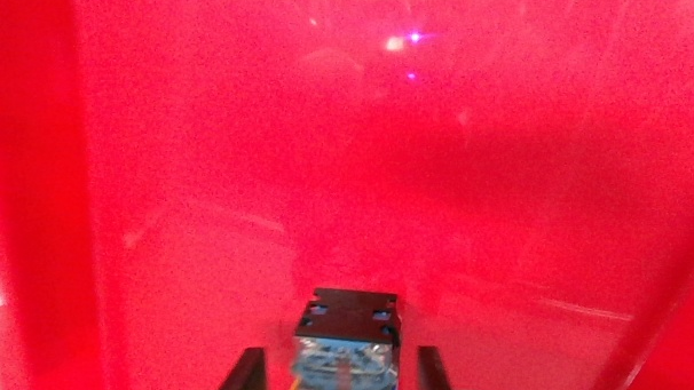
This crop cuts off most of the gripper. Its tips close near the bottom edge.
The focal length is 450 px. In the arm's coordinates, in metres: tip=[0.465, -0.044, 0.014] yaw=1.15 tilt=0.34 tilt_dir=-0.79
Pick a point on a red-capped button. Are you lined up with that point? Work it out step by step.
Red-capped button: pixel (346, 365)
Spot straight below the gripper: (342, 388)
Error right in the picture ≈ 0.006 m
Error up in the picture ≈ 0.027 m
Picture right, in the arm's axes = (cos(yaw), sin(yaw)) = (cos(1.15), sin(1.15)) = (0.408, 0.913)
Picture up, in the arm's axes = (-sin(yaw), cos(yaw)) = (-0.913, 0.408)
Move = error right × picture right + error up × picture up = 0.006 × (0.408, 0.913) + 0.027 × (-0.913, 0.408) = (-0.022, 0.016) m
New position = tip + move = (0.465, -0.044) + (-0.022, 0.016) = (0.443, -0.028) m
Distance to move = √((-0.022)² + 0.016²) = 0.027 m
Lined up (within 0.02 m)? 0.027 ≥ 0.02, so no
